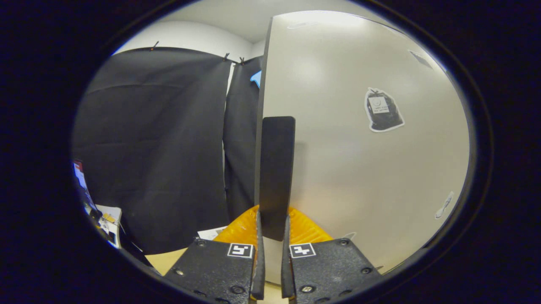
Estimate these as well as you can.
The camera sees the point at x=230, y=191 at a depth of 36.1 inches.
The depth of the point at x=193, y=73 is 29.9 inches.
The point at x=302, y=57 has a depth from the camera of 5.5 inches.
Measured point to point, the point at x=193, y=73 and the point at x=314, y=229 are 48.8 inches apart.
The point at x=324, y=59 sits 4.9 inches from the camera.
